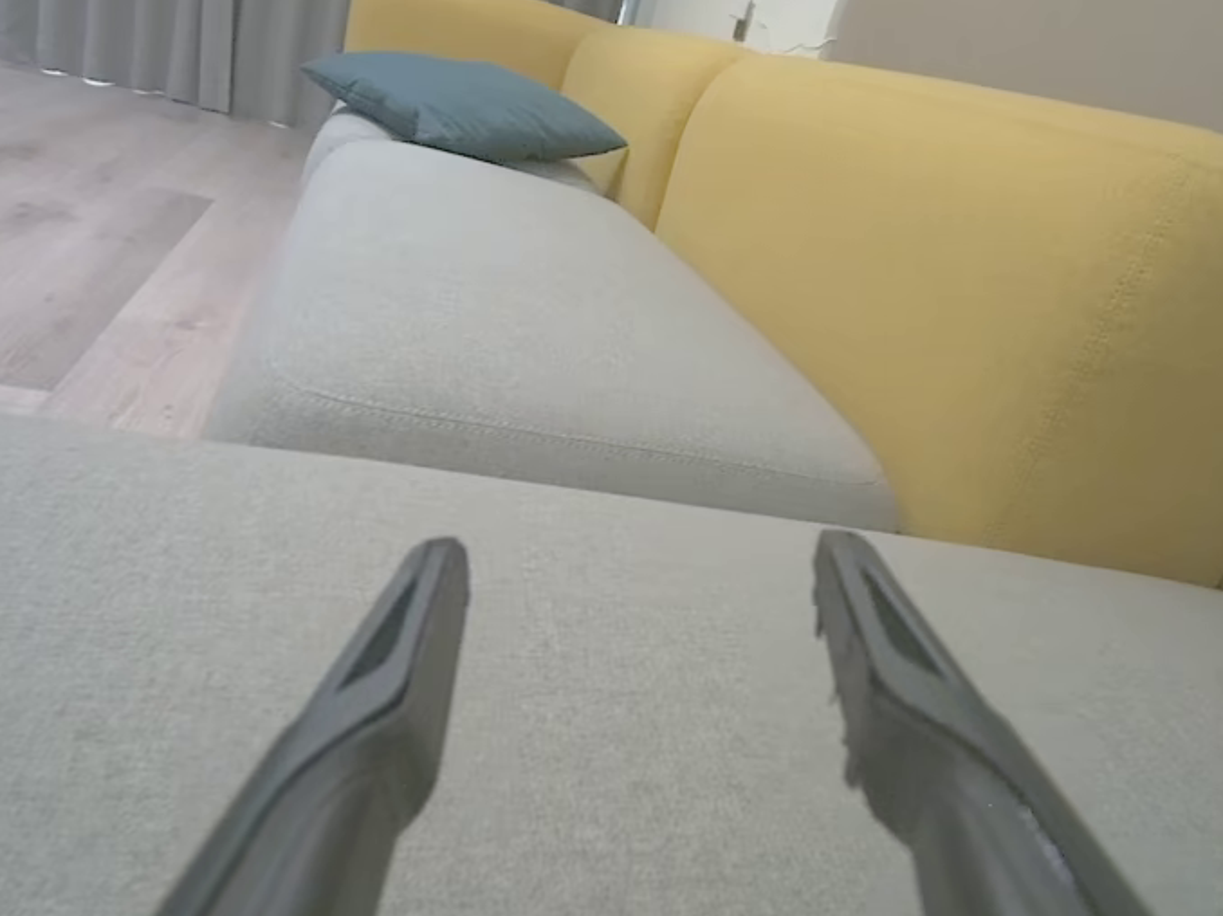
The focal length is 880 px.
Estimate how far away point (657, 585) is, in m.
0.408
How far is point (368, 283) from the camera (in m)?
0.754
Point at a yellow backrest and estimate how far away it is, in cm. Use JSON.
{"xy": [1063, 287], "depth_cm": 69.5}
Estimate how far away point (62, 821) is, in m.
0.225
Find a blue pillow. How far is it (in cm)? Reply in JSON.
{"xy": [462, 107], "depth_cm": 160.4}
